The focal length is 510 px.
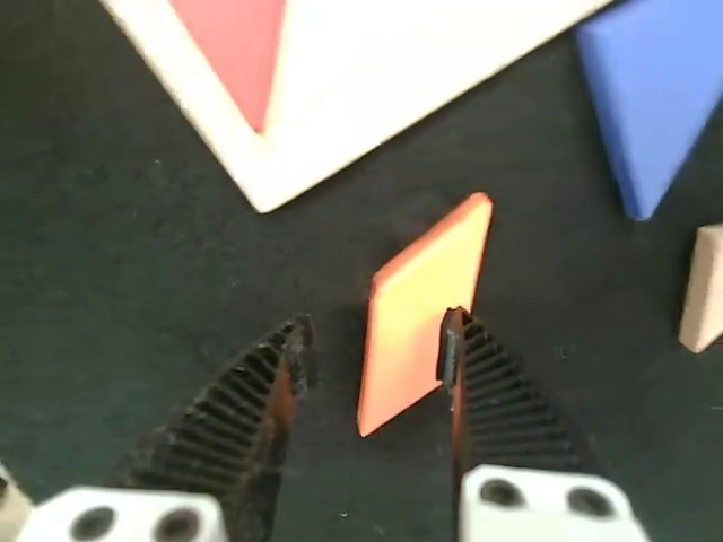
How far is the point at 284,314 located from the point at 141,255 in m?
0.04

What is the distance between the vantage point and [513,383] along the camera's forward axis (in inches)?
3.93

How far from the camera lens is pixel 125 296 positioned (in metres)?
0.14

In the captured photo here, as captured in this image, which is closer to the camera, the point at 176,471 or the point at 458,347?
the point at 176,471

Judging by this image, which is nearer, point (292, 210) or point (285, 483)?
point (292, 210)

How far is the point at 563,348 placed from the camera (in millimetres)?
151

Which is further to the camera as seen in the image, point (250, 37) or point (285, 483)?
point (285, 483)

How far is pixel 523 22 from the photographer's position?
0.11 m

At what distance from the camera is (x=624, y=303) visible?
146 millimetres

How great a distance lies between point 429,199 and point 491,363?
1.77 inches

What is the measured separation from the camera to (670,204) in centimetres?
13.5

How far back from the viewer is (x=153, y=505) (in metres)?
0.07

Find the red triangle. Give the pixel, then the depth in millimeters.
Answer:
(244, 33), 105 millimeters

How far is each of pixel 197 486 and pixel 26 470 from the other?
11.3cm

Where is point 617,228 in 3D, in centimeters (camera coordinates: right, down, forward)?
(6.9, -0.9, 13.6)

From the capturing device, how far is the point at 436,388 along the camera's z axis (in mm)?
154

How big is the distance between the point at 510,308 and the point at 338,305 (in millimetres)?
48

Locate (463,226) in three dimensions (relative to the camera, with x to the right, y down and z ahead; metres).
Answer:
(0.027, -0.009, 0.125)

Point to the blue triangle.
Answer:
(662, 90)
